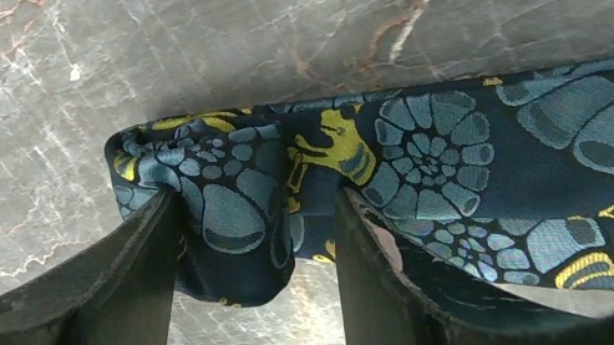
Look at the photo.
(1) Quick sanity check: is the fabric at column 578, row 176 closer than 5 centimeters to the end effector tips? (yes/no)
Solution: no
